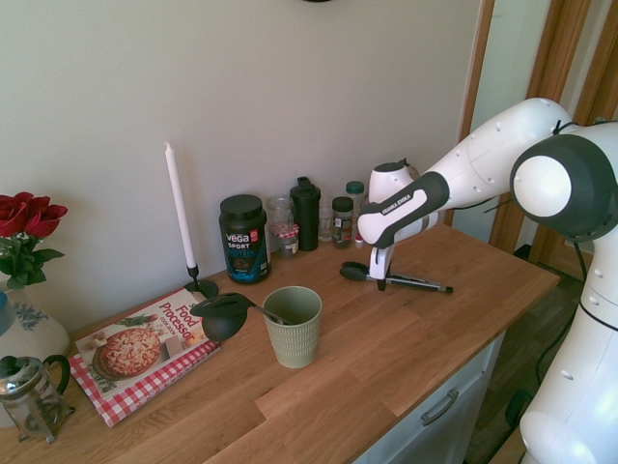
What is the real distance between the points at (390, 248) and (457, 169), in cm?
37.7
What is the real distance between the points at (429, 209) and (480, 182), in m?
0.093
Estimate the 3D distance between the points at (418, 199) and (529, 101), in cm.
21.4
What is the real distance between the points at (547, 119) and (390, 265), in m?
0.611
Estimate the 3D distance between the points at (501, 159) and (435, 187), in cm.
11.1
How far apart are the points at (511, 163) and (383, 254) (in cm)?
40.3
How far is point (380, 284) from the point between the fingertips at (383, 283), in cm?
5.2
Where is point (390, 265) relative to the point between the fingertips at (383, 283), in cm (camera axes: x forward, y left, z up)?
-0.5, -1.8, 5.1
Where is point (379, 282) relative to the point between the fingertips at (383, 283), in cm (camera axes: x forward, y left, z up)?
-5.3, 2.0, 1.0
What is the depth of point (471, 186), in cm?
58.8
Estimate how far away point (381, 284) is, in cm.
99.3
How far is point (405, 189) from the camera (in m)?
0.668
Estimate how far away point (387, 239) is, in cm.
75.0
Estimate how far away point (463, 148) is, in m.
0.592
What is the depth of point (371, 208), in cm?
76.0
